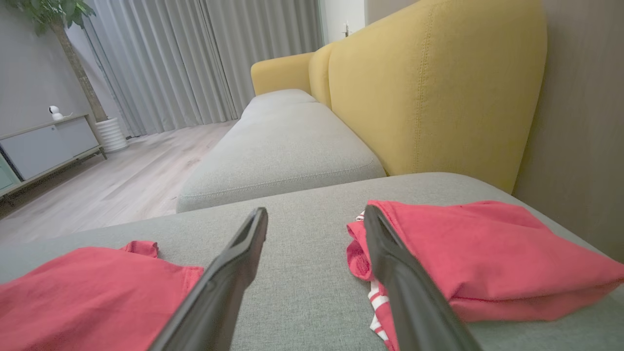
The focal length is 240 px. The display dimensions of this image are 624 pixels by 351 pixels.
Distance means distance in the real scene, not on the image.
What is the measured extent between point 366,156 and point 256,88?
2.46 m

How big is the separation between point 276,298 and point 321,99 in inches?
65.64

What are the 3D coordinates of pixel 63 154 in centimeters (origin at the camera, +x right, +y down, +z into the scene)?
(-219.9, -36.3, 203.2)

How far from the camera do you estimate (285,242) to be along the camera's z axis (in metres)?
0.30

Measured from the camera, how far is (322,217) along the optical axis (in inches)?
13.40

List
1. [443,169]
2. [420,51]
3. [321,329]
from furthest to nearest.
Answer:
1. [443,169]
2. [420,51]
3. [321,329]

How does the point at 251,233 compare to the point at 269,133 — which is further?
the point at 269,133

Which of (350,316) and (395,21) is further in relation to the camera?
(395,21)

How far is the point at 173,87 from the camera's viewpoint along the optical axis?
3241 millimetres

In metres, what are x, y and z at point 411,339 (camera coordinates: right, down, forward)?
(0.026, 0.037, 0.061)

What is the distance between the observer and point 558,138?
49.7cm

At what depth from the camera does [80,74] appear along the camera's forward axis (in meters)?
2.51

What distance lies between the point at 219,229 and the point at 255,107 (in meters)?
1.50

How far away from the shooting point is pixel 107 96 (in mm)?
3057

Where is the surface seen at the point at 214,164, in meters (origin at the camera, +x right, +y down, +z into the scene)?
(-0.280, -0.088, 0.685)

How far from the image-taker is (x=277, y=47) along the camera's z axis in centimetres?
317.0

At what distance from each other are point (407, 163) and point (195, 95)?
140.32 inches

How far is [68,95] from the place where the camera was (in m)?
2.48

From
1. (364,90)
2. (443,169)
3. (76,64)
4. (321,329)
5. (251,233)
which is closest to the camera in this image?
(251,233)

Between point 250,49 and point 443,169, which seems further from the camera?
point 250,49

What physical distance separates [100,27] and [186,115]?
1.39m

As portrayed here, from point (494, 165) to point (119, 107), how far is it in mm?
4275

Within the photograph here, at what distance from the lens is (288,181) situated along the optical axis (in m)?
0.58
